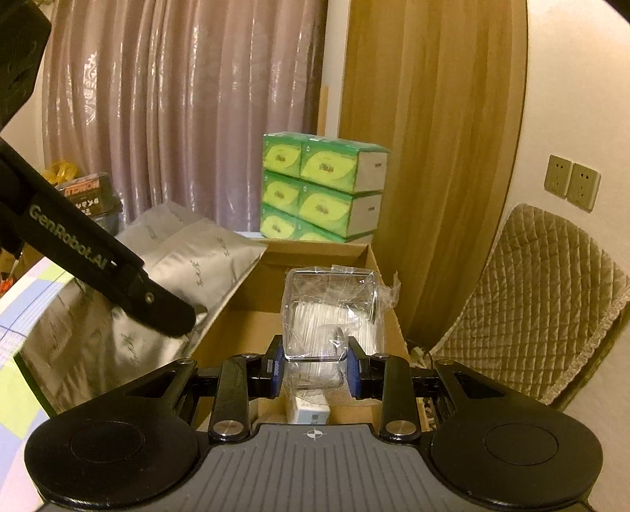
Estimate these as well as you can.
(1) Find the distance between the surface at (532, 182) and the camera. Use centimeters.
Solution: 58.1 centimeters
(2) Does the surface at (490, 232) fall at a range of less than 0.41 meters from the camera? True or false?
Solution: false
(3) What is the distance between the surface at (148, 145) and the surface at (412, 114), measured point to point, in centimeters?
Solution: 134.9 centimeters
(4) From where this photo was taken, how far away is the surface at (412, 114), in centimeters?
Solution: 59.2 centimeters
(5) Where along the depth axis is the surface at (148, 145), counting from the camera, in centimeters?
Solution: 129.0 centimeters
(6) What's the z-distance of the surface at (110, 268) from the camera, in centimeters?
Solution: 8.6 centimeters
